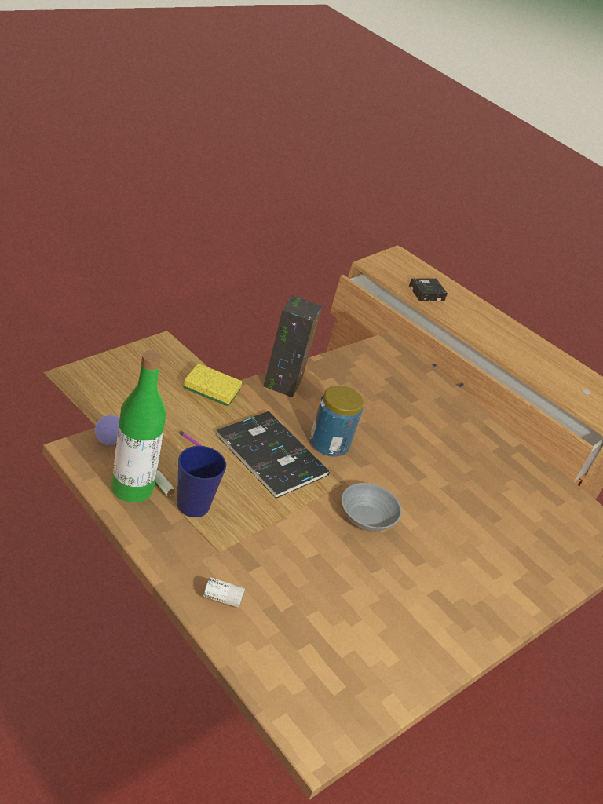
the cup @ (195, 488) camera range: 5.2 ft
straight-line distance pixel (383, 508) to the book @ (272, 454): 0.8 ft
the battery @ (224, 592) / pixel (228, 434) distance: 1.3 ft
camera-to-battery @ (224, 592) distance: 4.9 ft
